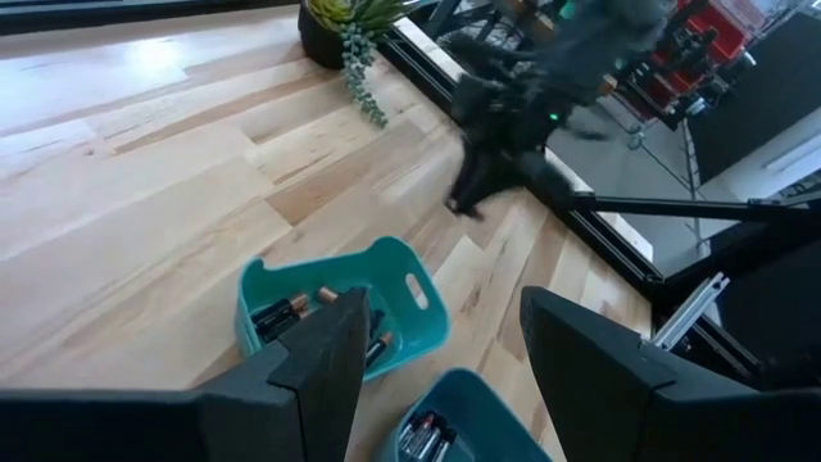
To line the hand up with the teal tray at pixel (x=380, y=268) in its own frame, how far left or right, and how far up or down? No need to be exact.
4 cm left; 10 cm down.
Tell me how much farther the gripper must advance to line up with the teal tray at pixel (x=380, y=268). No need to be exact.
24 cm.
